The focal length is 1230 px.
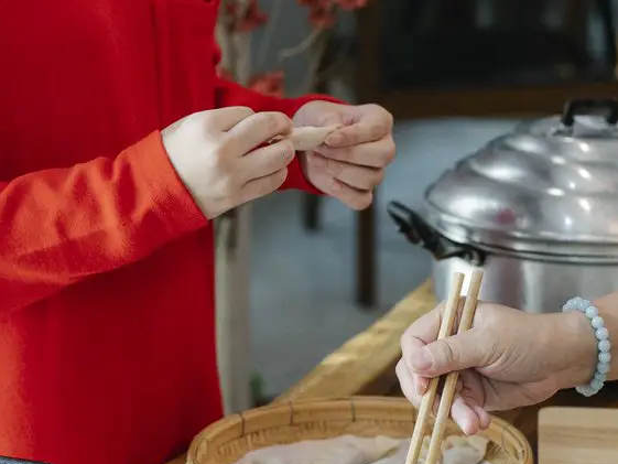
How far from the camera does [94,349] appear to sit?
1.21 metres

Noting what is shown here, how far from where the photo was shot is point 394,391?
1.45 metres

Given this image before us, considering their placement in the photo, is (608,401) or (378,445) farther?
(608,401)

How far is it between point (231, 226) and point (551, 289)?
123 centimetres

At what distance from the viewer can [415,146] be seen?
6064 millimetres

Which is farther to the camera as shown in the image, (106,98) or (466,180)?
(466,180)

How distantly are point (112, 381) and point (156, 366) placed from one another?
0.05 m

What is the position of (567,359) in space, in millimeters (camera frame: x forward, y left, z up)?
(1190, -252, -125)

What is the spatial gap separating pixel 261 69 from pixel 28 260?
3758 millimetres

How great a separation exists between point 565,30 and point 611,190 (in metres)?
2.58

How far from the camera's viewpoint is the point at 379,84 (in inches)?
150

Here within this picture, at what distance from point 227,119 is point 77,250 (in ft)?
0.57

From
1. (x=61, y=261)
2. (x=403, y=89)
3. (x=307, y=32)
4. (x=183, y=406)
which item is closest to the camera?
(x=61, y=261)

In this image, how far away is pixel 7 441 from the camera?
1.18m

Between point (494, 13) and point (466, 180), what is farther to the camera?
point (494, 13)

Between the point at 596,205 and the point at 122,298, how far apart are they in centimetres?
57

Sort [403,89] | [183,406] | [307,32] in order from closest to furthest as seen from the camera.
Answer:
[183,406]
[403,89]
[307,32]

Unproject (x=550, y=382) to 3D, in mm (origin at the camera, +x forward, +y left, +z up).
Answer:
(1183, -234, -146)

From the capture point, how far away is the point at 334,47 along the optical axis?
13.2ft

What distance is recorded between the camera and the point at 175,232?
107 centimetres

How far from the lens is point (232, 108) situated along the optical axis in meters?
1.07

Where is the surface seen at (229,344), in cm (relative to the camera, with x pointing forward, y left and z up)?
(265, 17, -24)

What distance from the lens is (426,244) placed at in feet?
4.95
